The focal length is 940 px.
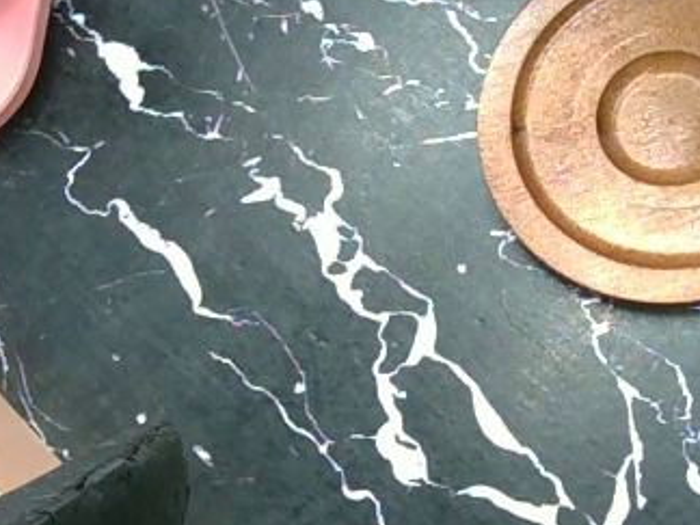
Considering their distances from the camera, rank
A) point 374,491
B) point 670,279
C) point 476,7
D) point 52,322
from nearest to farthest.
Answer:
point 670,279
point 374,491
point 476,7
point 52,322

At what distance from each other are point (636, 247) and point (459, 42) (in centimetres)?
8.8

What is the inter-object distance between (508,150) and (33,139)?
167 millimetres

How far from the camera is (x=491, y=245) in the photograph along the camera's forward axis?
0.911 feet

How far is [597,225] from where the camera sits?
26.0 cm

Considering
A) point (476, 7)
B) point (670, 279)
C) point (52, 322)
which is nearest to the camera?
point (670, 279)

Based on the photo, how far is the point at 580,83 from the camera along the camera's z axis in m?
0.271

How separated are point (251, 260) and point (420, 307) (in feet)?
0.188

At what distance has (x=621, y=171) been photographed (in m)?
0.264

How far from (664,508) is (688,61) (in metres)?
0.128

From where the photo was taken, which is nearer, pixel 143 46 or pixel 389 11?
pixel 389 11

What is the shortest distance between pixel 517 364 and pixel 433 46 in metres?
0.104

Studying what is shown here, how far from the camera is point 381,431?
276mm

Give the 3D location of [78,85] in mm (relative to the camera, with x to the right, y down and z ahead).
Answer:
(-90, -59, 337)

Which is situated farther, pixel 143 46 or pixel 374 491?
pixel 143 46

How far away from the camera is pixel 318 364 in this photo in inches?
11.32

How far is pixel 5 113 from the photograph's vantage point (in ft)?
1.085

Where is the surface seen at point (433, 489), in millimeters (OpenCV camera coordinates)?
(25, 66, 268)

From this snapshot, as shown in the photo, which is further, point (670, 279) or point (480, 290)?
point (480, 290)

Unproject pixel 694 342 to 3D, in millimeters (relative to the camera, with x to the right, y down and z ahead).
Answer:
(97, 22, 252)

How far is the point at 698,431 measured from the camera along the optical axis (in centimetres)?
24.7

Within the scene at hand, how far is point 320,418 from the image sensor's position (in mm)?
283

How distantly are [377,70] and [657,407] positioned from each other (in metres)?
0.137
